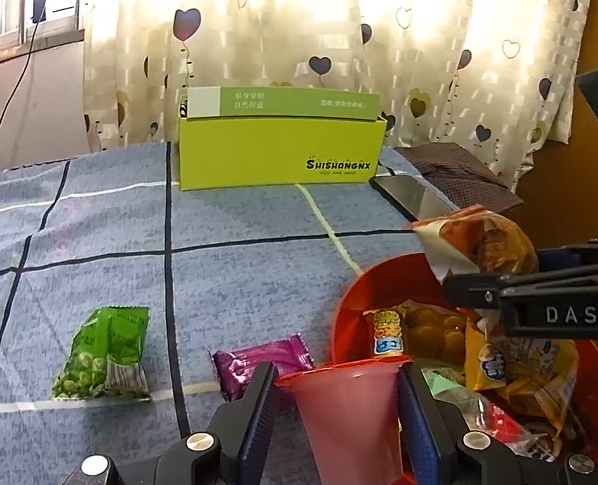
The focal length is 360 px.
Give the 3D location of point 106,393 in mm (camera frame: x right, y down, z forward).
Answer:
(-123, 90, 189)

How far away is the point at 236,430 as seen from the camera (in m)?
0.08

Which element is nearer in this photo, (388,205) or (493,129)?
(388,205)

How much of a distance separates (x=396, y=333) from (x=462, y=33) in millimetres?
799

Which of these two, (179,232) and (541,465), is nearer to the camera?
(541,465)

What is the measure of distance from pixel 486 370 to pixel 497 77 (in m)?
0.88

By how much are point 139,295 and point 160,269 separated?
0.04 m

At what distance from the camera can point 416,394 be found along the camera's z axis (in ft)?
0.28

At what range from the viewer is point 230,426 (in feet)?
0.26

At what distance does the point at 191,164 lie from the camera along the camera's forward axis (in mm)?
420

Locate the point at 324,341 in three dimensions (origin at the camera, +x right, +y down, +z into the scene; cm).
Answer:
(1.8, 7.4, 26.3)

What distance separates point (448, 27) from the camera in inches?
27.03

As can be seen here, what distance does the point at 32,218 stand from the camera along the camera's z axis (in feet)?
1.17

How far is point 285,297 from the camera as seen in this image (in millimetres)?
296

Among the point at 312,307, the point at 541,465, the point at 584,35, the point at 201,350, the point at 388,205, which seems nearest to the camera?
the point at 541,465

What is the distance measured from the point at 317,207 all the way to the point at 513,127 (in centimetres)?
73.6

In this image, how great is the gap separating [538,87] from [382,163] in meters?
0.61

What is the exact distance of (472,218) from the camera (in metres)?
0.18

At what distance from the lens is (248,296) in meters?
0.29

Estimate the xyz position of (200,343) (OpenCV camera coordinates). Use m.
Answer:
(-0.073, 0.072, 0.250)

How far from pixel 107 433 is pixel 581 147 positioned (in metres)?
1.14

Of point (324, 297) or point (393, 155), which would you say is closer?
point (324, 297)

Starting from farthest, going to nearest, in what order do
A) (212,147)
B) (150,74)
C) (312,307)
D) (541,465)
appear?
1. (150,74)
2. (212,147)
3. (312,307)
4. (541,465)
